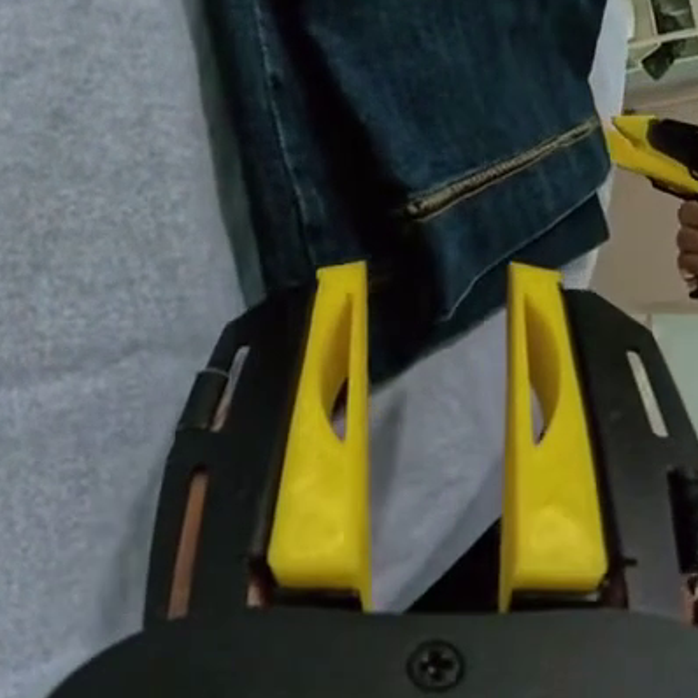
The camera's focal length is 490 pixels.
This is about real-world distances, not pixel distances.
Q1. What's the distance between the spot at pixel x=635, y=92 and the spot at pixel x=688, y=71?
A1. Between the spot at pixel x=635, y=92 and the spot at pixel x=688, y=71, the distance is 33.9 centimeters.

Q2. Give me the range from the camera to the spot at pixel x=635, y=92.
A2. From the look of it, the spot at pixel x=635, y=92 is 221.7 centimeters from the camera.

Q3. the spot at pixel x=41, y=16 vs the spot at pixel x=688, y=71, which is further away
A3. Comparing the spot at pixel x=41, y=16 with the spot at pixel x=688, y=71, the object at greater depth is the spot at pixel x=688, y=71.

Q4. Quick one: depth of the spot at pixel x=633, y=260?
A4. The spot at pixel x=633, y=260 is at a depth of 253.9 centimeters.

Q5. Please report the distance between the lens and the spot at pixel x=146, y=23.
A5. In this image, the depth of the spot at pixel x=146, y=23 is roughly 16.6 centimeters.

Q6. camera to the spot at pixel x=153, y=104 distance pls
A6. The spot at pixel x=153, y=104 sits 17.6 centimeters from the camera.

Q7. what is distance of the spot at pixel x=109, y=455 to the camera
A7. The camera sees the spot at pixel x=109, y=455 at a depth of 18.1 centimeters.

